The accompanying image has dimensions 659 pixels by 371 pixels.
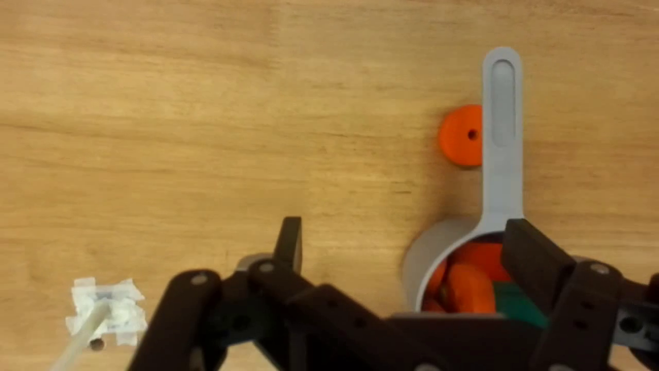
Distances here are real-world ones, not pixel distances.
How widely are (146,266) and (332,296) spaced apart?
7.23 inches

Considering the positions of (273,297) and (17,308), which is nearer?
(273,297)

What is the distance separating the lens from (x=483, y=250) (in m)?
0.204

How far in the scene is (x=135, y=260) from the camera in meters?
0.234

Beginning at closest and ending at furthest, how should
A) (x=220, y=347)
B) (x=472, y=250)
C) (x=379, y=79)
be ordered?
(x=220, y=347) → (x=472, y=250) → (x=379, y=79)

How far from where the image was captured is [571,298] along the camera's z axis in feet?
0.306

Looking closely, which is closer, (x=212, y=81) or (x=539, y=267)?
(x=539, y=267)

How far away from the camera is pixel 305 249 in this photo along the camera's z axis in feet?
0.786

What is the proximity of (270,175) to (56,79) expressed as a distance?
133 mm

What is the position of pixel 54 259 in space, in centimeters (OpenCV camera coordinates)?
(-16.9, 4.4, 23.2)

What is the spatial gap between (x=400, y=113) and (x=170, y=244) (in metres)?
0.164

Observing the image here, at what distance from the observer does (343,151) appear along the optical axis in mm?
233

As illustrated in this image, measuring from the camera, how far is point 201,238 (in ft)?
0.771

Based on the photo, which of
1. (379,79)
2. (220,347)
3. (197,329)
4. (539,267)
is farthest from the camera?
(379,79)

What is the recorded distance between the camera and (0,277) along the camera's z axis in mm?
231

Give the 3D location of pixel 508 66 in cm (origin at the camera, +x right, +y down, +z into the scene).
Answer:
(8.3, -5.7, 17.8)

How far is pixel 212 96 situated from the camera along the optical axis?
8.81 inches

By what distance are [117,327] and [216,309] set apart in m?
0.180

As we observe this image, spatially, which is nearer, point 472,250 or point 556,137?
point 472,250

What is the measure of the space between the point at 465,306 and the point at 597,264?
0.263ft

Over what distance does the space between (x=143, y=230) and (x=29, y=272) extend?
0.245ft

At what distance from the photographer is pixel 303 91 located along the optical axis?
0.743 ft

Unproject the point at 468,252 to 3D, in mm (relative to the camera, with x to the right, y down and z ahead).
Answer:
(74, 35, 205)
